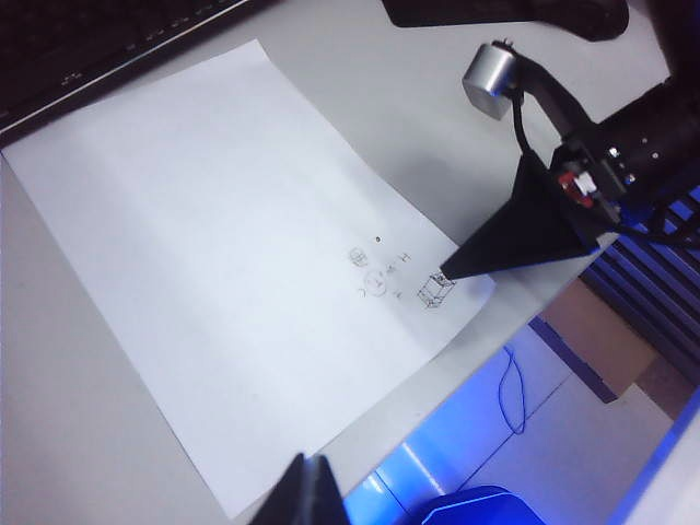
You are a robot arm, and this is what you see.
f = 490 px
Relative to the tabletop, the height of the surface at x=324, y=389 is zero centimetres.
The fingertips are nineteen centimetres off the tabletop.
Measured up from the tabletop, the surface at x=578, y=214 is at eleven centimetres.
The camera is twenty-nine centimetres above the tabletop.
